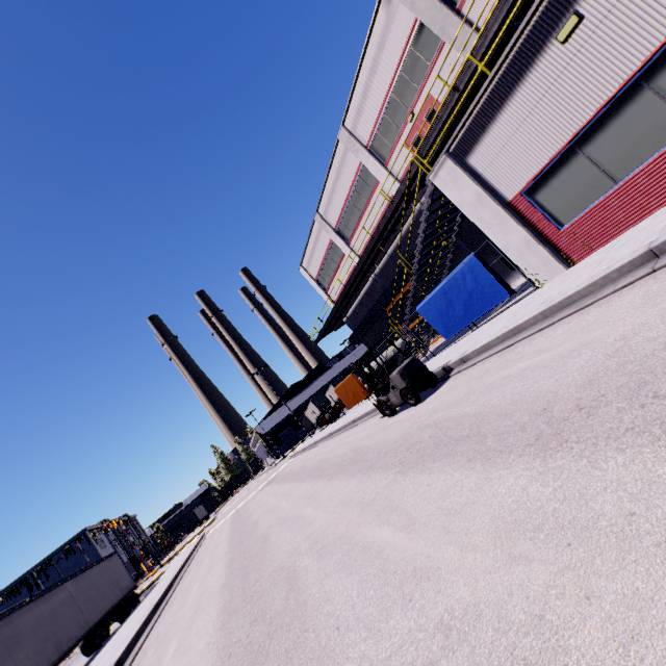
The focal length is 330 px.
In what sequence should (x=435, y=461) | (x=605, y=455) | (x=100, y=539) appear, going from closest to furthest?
(x=605, y=455) → (x=435, y=461) → (x=100, y=539)

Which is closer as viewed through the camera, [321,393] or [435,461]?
[435,461]

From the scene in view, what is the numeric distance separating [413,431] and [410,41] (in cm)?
1929

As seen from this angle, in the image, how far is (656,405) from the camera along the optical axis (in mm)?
2645

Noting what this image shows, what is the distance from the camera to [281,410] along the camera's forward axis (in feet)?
228

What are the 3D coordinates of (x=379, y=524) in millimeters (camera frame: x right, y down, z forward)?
(639, 2651, 4598)

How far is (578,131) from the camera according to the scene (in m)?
7.77

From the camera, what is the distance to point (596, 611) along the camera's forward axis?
171 centimetres

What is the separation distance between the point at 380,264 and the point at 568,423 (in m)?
24.7

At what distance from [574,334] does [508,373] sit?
126cm

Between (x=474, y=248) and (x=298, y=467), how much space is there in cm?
1765

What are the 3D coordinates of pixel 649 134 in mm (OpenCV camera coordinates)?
(6713, -4200, 7055)

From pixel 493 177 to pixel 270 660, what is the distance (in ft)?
37.4

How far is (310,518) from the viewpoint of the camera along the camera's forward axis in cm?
773

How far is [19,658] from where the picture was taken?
12.1 metres

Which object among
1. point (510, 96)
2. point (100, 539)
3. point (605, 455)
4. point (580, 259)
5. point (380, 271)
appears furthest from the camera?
point (100, 539)

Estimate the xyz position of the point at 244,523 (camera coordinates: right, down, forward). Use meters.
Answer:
(-4.53, 9.71, 16.94)

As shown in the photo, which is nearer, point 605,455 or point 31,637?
point 605,455

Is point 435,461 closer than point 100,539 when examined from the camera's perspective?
Yes

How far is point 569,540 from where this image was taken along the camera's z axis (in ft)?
7.14

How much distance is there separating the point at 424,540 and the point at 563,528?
154 cm

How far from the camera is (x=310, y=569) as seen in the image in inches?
199

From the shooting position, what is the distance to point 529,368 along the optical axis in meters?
5.50
